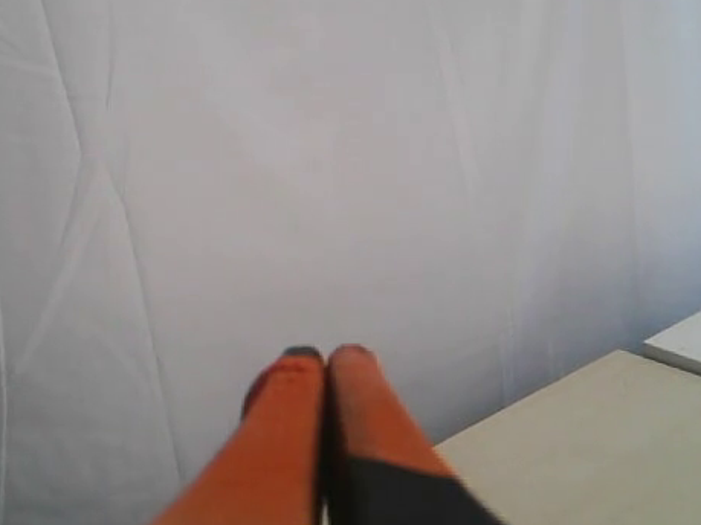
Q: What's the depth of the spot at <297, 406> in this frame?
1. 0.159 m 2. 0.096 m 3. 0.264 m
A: 2
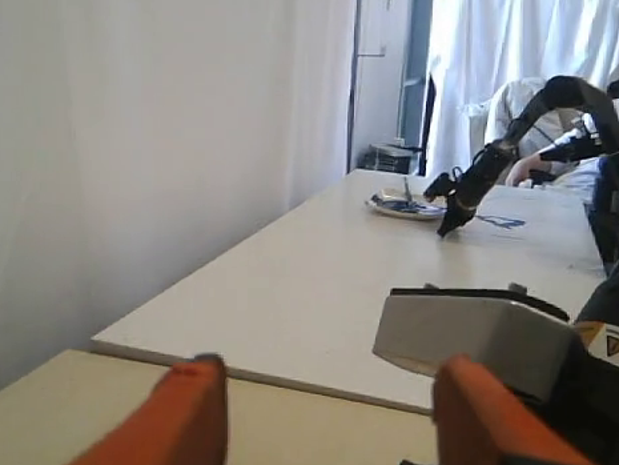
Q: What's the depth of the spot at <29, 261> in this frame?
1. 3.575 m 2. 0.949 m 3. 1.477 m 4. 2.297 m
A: 2
